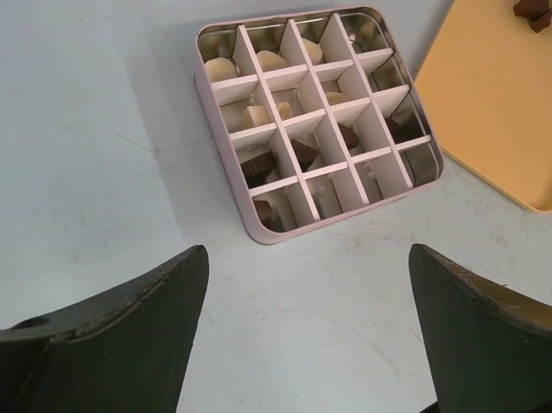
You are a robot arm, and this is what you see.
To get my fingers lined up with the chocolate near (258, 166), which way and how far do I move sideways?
44 mm to the left
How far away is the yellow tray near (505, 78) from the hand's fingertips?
approx. 431 mm
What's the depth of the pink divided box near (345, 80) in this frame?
approx. 359 mm
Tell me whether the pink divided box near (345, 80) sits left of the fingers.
no
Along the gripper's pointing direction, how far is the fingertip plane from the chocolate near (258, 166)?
approx. 148 mm
